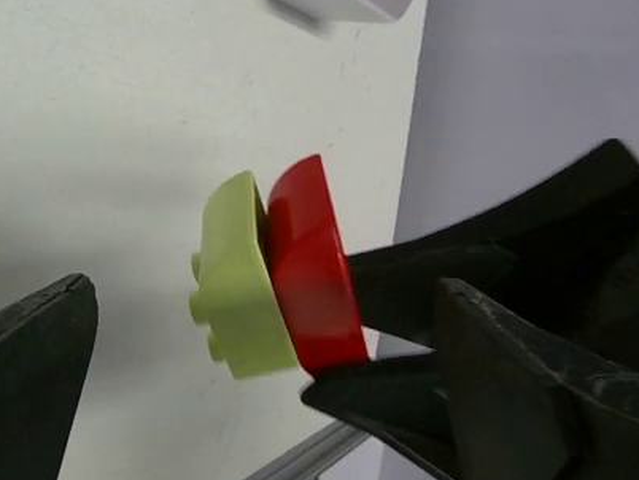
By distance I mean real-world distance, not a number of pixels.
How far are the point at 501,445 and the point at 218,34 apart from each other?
1.185 ft

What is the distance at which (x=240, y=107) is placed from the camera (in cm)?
44.5

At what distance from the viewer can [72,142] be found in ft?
1.056

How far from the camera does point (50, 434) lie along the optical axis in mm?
119

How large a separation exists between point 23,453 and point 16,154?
0.224 m

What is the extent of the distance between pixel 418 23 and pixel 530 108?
162 mm

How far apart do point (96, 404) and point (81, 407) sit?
0.010m

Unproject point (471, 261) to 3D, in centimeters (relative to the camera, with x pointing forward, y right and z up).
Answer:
(20.7, 4.9, -0.7)

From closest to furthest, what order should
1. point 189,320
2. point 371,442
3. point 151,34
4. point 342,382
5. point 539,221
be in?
point 342,382, point 539,221, point 151,34, point 189,320, point 371,442

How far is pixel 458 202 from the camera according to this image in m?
0.771

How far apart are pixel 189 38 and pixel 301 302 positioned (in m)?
0.280

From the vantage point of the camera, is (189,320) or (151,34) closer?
(151,34)

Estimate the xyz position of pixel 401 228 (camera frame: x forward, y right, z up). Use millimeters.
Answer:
(808, 104, 16)

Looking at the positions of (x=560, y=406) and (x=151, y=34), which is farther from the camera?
(x=151, y=34)

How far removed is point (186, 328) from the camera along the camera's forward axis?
43.8 centimetres

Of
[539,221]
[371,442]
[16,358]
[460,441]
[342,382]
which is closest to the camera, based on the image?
[16,358]

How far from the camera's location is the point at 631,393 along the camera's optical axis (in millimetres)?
81

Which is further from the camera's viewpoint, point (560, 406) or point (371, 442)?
point (371, 442)

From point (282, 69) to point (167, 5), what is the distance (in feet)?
0.441

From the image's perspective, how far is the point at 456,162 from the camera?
30.26 inches

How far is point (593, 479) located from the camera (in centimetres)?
7.5

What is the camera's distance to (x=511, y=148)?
2.424ft

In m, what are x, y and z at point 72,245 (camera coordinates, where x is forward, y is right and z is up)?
(0.335, -0.136, -0.003)
